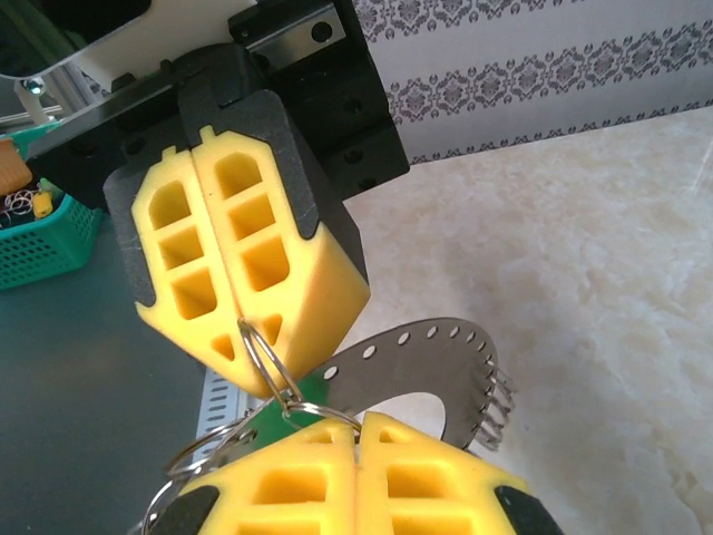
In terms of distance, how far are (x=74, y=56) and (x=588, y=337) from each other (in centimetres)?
45.7

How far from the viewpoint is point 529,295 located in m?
0.477

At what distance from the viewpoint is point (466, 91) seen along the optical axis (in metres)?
0.685

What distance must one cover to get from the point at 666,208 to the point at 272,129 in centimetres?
59.1

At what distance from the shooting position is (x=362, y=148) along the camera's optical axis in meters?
0.149

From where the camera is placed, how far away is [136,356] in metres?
0.503

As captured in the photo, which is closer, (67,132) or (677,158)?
(67,132)

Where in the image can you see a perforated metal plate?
[430,362]

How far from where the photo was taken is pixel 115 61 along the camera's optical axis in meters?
0.119

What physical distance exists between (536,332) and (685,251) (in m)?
0.209

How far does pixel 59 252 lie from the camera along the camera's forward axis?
58.8 cm

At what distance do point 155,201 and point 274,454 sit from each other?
70 millimetres

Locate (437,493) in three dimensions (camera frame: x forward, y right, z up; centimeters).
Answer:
(7.2, 1.3, -3.7)

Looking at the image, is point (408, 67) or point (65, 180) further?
point (408, 67)

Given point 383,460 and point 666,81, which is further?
point 666,81

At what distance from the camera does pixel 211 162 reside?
0.349 ft

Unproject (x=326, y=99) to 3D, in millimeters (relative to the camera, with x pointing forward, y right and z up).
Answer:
(134, -9, 53)

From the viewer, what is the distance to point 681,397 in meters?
0.377
